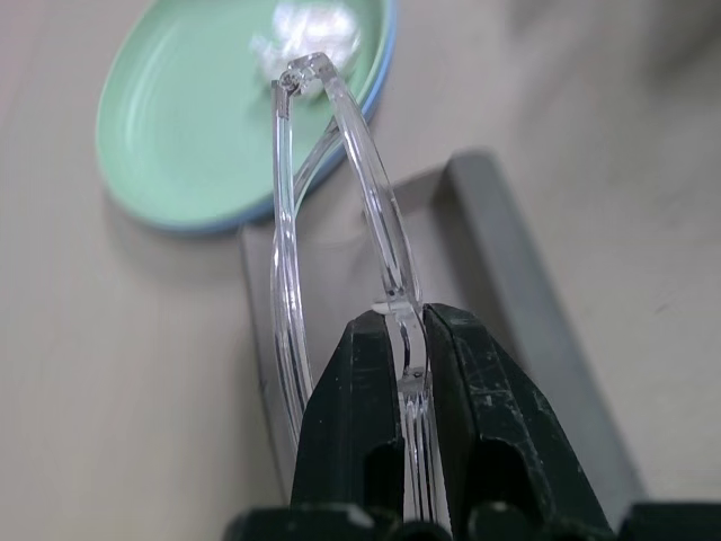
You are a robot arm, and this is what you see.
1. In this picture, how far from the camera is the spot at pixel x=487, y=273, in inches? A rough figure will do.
Roughly 6 inches.
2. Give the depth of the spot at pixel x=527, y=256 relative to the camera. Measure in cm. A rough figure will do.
The depth is 15 centimeters.
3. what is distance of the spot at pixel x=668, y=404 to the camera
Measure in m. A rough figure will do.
About 0.14 meters.
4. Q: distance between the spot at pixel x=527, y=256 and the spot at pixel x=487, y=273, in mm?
approx 14 millimeters
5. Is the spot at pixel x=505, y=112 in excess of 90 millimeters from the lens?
yes
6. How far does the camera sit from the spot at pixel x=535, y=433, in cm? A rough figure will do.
It's roughly 6 centimeters from the lens.
